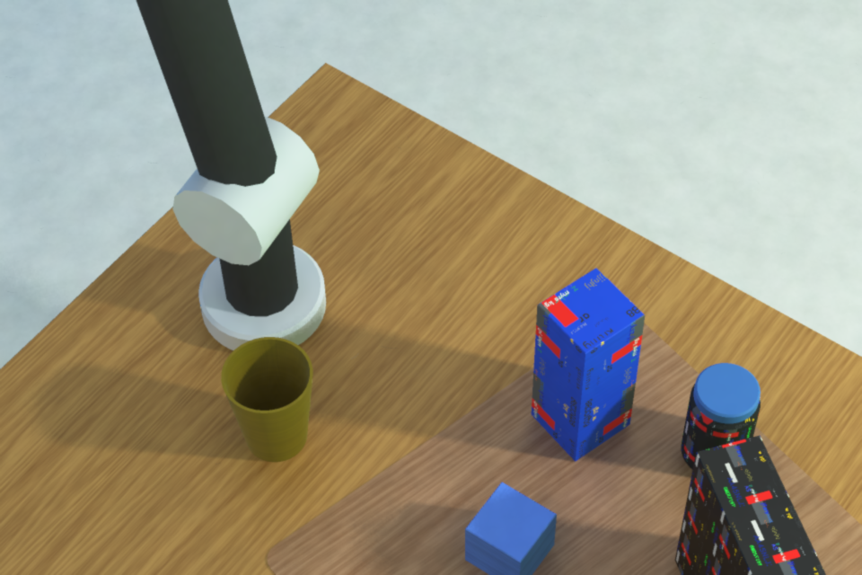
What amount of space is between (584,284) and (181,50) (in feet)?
1.439

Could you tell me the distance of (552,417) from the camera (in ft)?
5.968

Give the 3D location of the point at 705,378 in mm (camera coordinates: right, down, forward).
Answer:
(266, 88, 1747)

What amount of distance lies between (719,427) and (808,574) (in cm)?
24.1

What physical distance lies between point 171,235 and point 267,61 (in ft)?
3.693

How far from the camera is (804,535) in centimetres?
154.7

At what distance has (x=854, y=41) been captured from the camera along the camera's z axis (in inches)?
121.99

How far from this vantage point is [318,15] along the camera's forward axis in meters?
3.155

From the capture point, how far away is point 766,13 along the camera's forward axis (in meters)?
3.142

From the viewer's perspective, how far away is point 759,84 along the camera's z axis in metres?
3.043

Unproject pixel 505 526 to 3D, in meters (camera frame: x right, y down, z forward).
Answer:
(0.071, 0.228, 1.715)

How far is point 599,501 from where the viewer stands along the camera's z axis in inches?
70.94

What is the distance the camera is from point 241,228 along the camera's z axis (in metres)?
1.745

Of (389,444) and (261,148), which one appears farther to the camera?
(389,444)

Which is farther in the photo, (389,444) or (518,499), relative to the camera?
(389,444)

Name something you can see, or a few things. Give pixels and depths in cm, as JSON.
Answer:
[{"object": "cube", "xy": [510, 534], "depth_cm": 171.0}, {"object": "cup", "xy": [269, 387], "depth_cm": 184.2}]

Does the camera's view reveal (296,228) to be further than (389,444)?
Yes

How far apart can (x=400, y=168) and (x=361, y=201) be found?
66 mm
